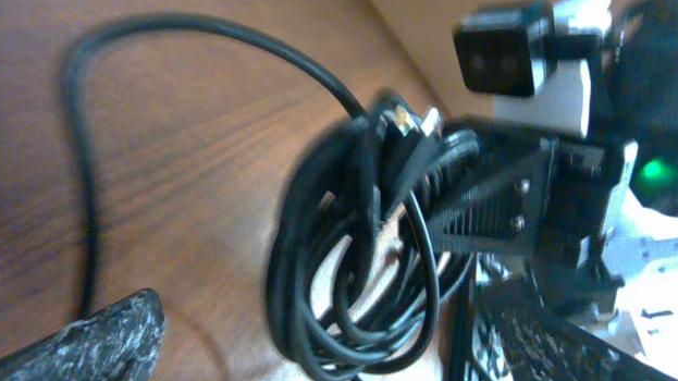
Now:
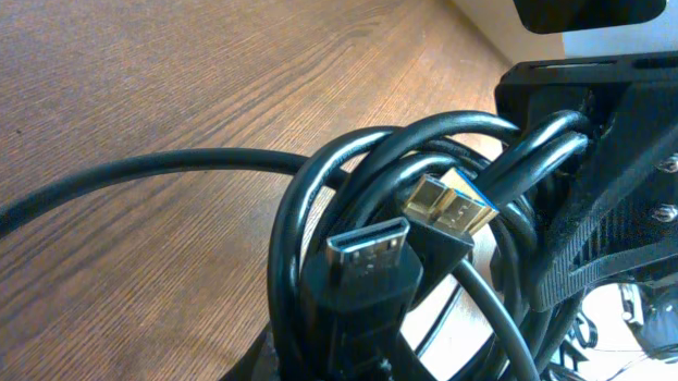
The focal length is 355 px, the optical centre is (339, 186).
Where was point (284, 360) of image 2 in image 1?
on the gripper
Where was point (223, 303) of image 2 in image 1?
[204, 291]
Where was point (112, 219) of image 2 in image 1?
[118, 200]
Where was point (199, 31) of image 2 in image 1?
[210, 52]
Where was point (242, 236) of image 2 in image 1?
[226, 236]
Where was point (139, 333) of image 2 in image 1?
hidden
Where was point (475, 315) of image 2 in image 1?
hidden
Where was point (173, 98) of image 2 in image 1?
[182, 105]
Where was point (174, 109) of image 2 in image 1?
[182, 115]
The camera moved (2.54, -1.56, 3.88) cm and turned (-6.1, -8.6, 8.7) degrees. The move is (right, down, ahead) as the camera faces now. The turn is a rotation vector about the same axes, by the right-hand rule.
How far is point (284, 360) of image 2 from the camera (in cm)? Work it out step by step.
Match in image 1: it moves with the camera, so can't triangulate
Depth by eye ≈ 6.2 cm
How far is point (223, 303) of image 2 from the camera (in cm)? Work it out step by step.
Match in image 1: (204, 291)
Lens distortion: small
Without the rotation = (204, 291) rotated by (6.1, 8.6, -8.7) degrees = (278, 262)
Parallax in x = 278 − 223 = 55 px
Pixels from centre = 278 − 339 = -61 px
Depth = (focal length × move right − pixels from centre × move ahead) ÷ parallax = (355 × 2.54 − (-61) × 3.88) ÷ 55 = (901.7 − (-236.68)) ÷ 55 = 1138.38 ÷ 55 = 20.7 cm
